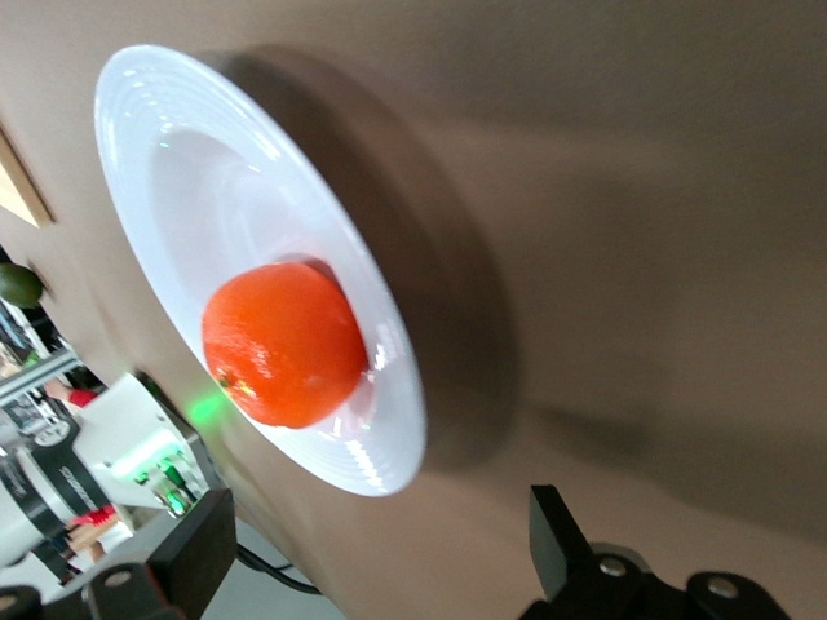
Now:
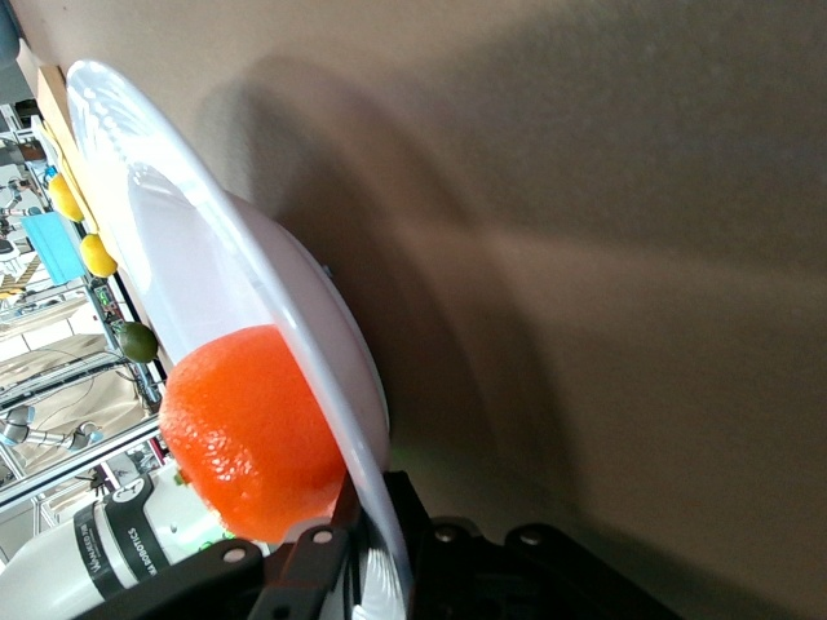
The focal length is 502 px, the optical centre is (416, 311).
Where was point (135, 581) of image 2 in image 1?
[73, 516]
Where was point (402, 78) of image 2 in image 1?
[404, 133]
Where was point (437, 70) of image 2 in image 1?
[430, 137]
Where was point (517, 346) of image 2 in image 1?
[470, 296]
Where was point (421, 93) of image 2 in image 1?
[418, 146]
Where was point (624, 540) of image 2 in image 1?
[527, 400]
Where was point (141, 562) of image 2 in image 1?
[78, 497]
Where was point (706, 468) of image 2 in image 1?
[569, 356]
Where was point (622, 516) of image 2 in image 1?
[526, 387]
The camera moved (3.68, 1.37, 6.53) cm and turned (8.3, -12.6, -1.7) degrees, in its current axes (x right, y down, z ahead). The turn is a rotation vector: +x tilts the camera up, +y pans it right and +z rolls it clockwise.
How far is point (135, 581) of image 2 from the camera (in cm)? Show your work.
Same point in image 1: (73, 516)
Lens distortion: small
Without the rotation = (73, 516) rotated by (-8.3, 12.6, 1.7) degrees = (193, 568)
Shift in x = 193 - 135 = 58 px
Pixels from centre = 193 - 416 = -223 px
Depth = (focal length · move right - pixels from centre · move ahead) / shift = (502 · 3.68 - (-223) · 6.53) / 58 = (1847.36 - (-1456.19)) / 58 = 3303.55 / 58 = 57.0 cm
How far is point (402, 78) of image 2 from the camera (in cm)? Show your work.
Same point in image 1: (404, 133)
Lens distortion: small
Without the rotation = (404, 133) rotated by (-8.3, 12.6, 1.7) degrees = (518, 210)
Shift in y = 210 - 78 = 132 px
Pixels from centre = 210 - 311 = -101 px
Depth = (focal length · move down - pixels from centre · move ahead) / shift = (502 · 1.37 - (-101) · 6.53) / 132 = (687.74 - (-659.53)) / 132 = 1347.27 / 132 = 10.2 cm
